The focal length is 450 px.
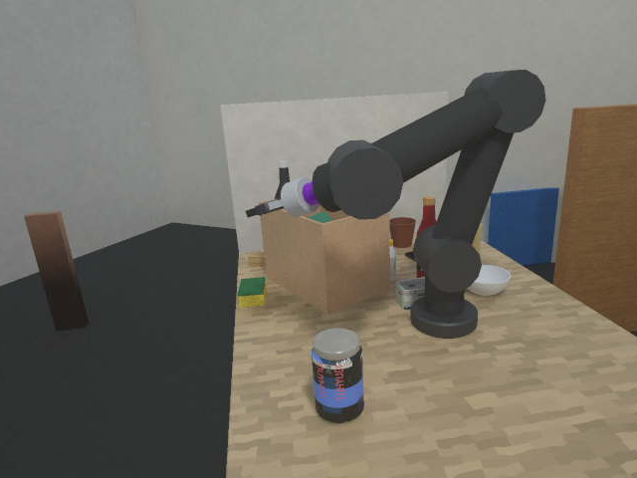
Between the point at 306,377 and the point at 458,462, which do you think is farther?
the point at 306,377

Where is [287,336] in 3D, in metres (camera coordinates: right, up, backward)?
(-0.066, -0.209, -0.963)

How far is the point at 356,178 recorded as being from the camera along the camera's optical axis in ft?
2.147

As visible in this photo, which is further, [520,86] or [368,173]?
[520,86]

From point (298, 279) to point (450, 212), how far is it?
1.411 feet

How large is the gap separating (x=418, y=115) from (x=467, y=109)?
0.909 m

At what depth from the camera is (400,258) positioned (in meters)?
1.352

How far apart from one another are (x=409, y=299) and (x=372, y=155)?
485 mm

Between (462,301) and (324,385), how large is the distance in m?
0.395

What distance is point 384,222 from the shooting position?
3.542 ft

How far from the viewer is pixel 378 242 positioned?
1083mm

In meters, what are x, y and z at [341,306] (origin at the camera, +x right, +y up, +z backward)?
(0.057, -0.160, -1.062)

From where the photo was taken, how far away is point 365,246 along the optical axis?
1062mm

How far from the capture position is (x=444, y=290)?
2.897 feet

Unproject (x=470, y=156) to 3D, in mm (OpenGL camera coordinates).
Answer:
(289, 155, -835)

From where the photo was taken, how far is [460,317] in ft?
3.017

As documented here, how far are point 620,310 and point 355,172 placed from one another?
217.4 centimetres

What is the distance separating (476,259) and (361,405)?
0.366 m

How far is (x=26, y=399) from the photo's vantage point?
2.070 m

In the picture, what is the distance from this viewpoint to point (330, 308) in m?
1.043
